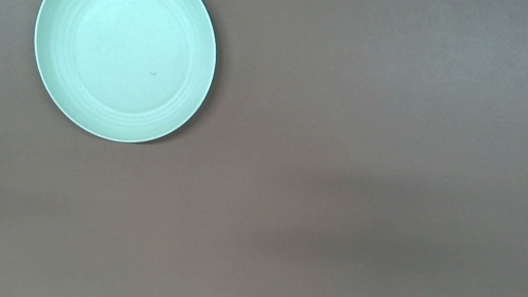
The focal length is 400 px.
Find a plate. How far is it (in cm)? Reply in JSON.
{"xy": [126, 38], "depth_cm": 50.2}
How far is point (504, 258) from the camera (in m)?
0.587
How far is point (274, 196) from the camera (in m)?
0.563
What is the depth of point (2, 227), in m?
0.578
